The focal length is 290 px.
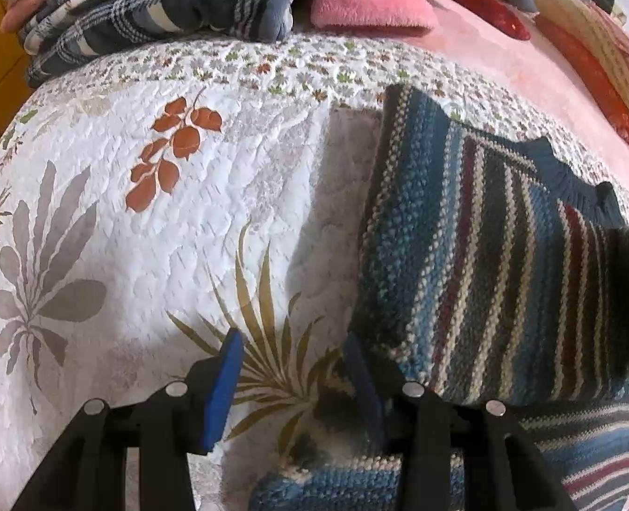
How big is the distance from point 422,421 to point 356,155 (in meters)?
0.162

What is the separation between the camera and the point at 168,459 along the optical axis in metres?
0.047

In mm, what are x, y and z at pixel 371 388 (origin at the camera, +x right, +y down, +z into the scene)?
(18, 41, 81)

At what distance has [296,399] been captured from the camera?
130 mm

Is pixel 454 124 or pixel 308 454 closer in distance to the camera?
pixel 308 454

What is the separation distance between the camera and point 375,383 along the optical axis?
0.082 meters

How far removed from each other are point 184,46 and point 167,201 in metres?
0.194

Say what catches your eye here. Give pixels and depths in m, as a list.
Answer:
- floral quilted bedspread (210,220): 0.155 m
- striped knitted sweater (471,258): 0.138 m

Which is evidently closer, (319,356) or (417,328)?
(417,328)

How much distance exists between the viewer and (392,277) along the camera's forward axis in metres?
0.117

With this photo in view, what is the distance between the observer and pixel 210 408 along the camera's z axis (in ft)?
0.231

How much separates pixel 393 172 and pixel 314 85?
11.7 centimetres

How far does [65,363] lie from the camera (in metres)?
0.116

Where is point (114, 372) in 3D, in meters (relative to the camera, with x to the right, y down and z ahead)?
(-0.109, 0.064, 0.120)

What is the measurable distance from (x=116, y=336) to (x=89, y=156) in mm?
148

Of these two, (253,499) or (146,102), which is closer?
(253,499)

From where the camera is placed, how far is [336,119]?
0.620 ft

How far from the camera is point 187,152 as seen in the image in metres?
0.168
